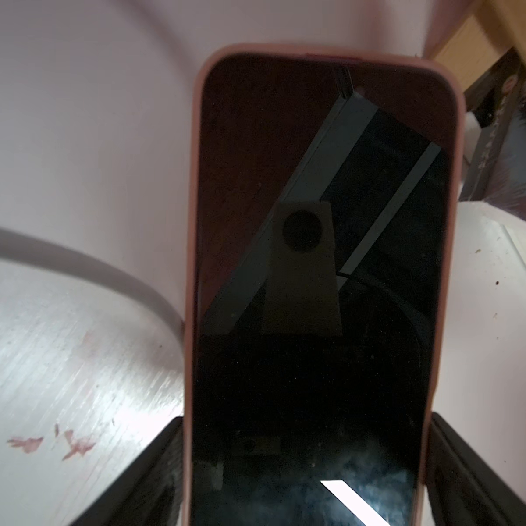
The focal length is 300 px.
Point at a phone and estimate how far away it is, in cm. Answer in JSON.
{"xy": [327, 150], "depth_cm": 7.9}
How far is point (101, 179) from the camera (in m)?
0.09
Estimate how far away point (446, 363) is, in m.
0.15
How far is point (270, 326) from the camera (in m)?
0.08
